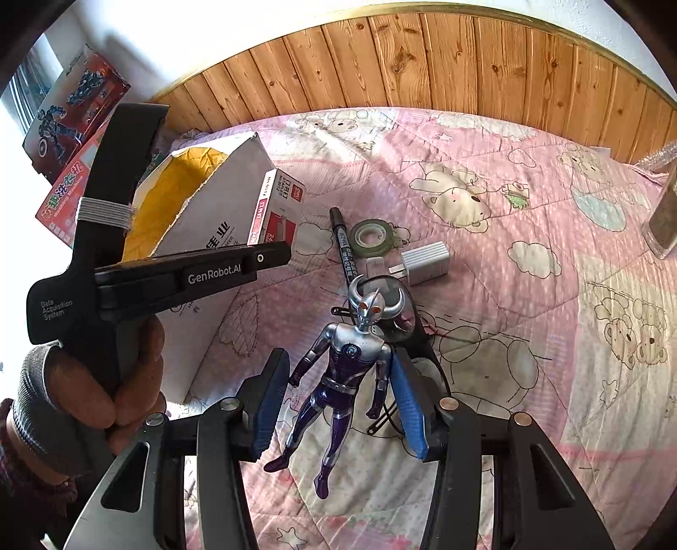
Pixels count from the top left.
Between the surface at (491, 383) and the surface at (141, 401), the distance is 24.4 cm.
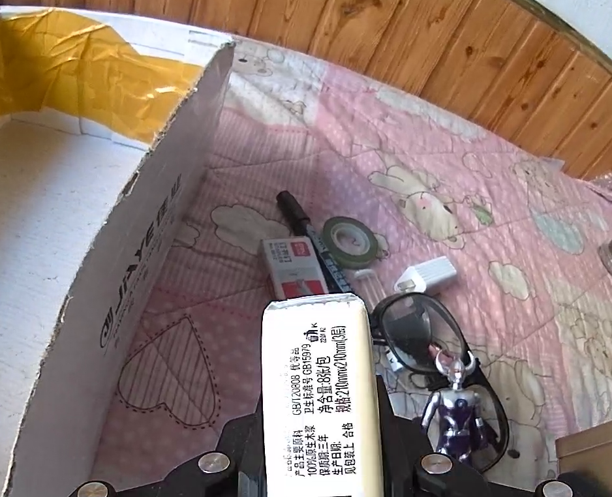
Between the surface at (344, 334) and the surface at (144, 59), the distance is 27.1 cm.
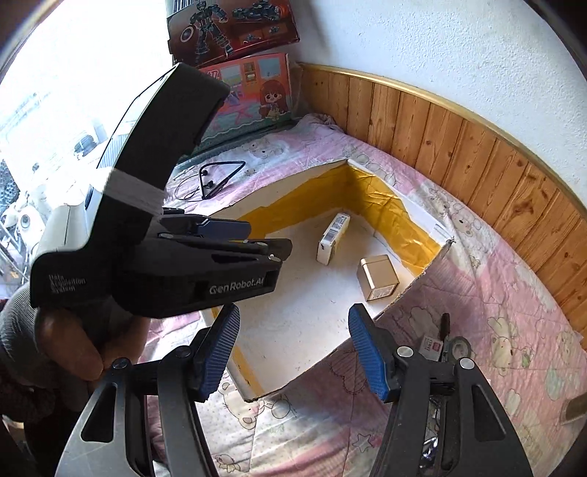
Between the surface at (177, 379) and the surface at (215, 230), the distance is 13.6 cm.
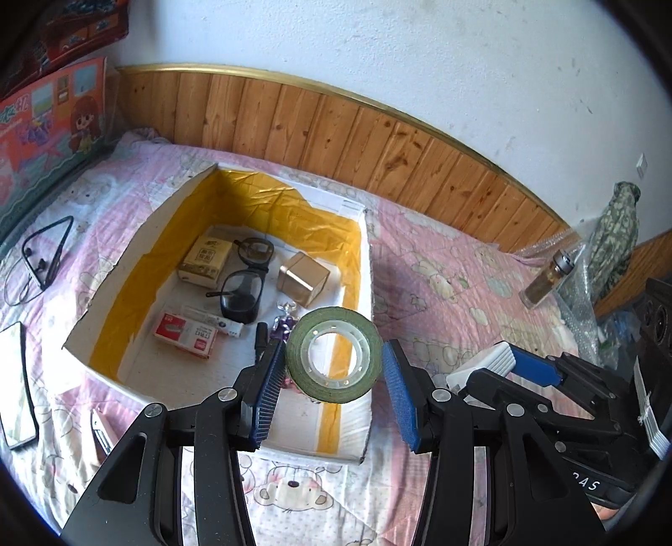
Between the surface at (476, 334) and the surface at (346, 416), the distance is 35.0 cm.
